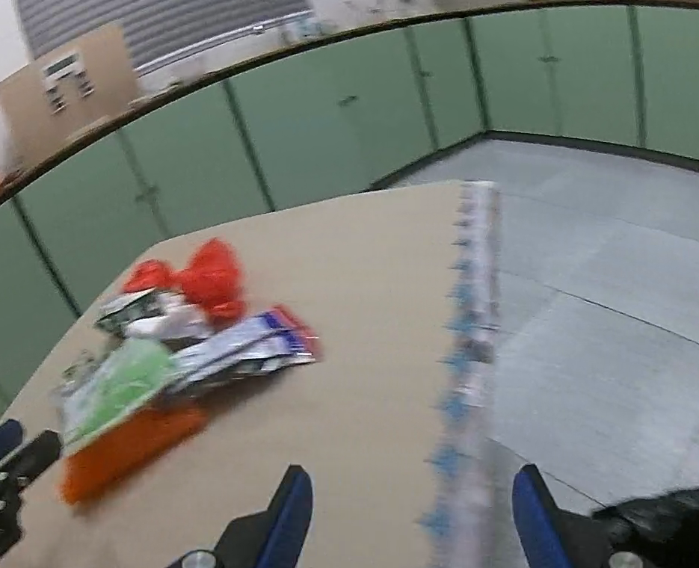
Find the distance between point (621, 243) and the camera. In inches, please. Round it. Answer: 48 inches
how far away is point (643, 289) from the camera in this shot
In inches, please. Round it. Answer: 39 inches
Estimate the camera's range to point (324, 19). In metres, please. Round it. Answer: 2.21 metres
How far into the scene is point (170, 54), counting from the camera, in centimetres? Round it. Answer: 186 centimetres
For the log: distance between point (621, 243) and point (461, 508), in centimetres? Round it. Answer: 129 centimetres
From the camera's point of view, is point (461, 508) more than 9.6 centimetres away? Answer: yes
